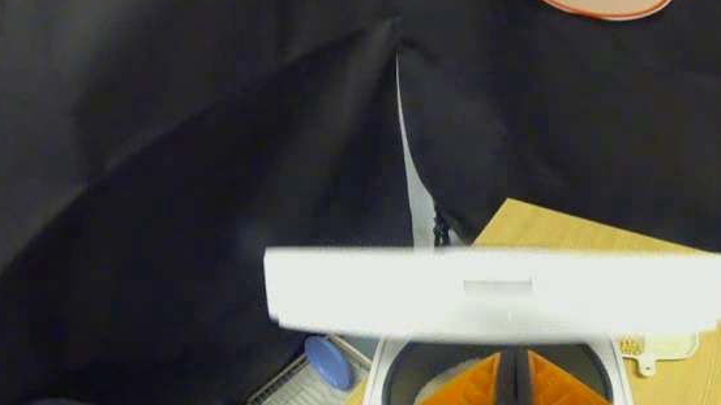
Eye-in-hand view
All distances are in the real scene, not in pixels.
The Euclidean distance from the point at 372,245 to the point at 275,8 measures 75.8 centimetres.
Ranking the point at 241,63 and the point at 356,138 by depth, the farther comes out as the point at 356,138.
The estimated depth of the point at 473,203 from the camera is 110.8 centimetres.
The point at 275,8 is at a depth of 64.0 centimetres.
